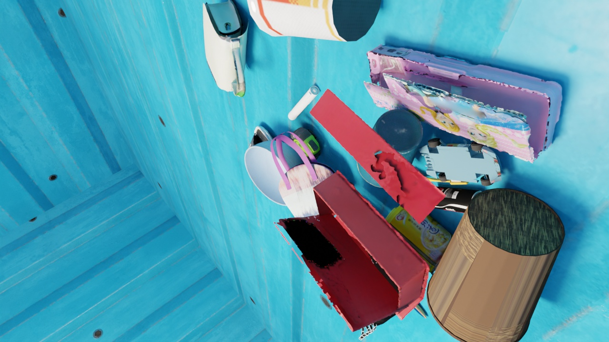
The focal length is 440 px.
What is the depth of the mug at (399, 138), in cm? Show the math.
Edge pixels: (407, 110), (374, 186)
Actual size ≈ 10.9 cm
Size in the image = sqrt((407 - 374)^2 + (186 - 110)^2) = 83 px
Distance from the camera = focal length * actual size / size in the image = 440 * 10.9 / 83 = 57.8 cm
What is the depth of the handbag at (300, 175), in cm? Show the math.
Edge pixels: (290, 132), (308, 216)
Actual size ≈ 16.3 cm
Size in the image = sqrt((308 - 290)^2 + (216 - 132)^2) = 86 px
Distance from the camera = focal length * actual size / size in the image = 440 * 16.3 / 86 = 83.4 cm
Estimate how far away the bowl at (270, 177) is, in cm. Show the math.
Edge pixels: (287, 144), (265, 196)
Actual size ≈ 12.1 cm
Size in the image = sqrt((287 - 265)^2 + (196 - 144)^2) = 56 px
Distance from the camera = focal length * actual size / size in the image = 440 * 12.1 / 56 = 95.1 cm
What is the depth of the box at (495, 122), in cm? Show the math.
Edge pixels: (364, 82), (554, 129)
Actual size ≈ 22.1 cm
Size in the image = sqrt((554 - 364)^2 + (129 - 82)^2) = 196 px
Distance from the camera = focal length * actual size / size in the image = 440 * 22.1 / 196 = 49.6 cm
